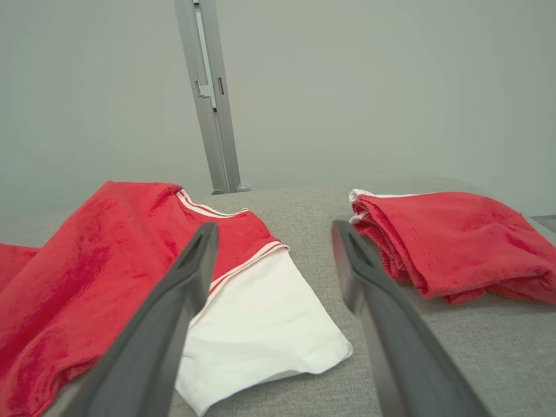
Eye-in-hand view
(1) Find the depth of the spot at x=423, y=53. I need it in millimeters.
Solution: Maybe 615 millimeters.
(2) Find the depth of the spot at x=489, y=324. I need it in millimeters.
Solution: Maybe 217 millimeters.
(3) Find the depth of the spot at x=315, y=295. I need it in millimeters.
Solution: Maybe 245 millimeters.
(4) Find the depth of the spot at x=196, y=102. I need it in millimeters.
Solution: Maybe 634 millimeters.
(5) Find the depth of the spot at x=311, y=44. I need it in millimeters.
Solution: Maybe 597 millimeters.
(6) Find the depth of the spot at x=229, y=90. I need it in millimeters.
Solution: Maybe 633 millimeters.
